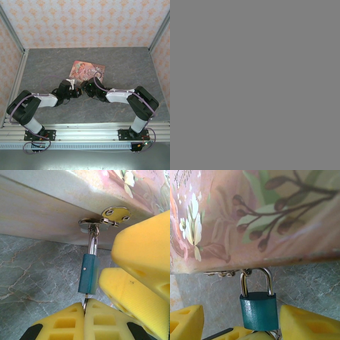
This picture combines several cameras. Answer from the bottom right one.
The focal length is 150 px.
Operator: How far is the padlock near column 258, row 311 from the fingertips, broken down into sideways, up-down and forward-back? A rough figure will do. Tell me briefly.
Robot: I'd say 1 centimetre right, 0 centimetres down and 0 centimetres forward.
